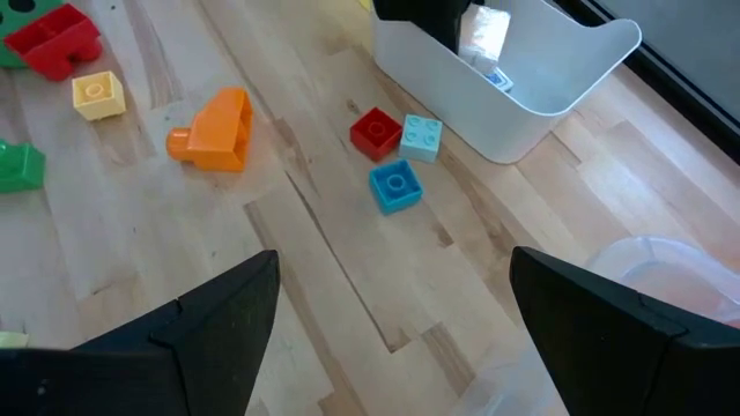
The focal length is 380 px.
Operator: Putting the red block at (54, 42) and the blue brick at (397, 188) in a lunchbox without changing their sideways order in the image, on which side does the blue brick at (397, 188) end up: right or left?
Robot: right
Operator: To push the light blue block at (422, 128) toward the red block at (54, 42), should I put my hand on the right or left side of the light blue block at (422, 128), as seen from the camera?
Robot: right
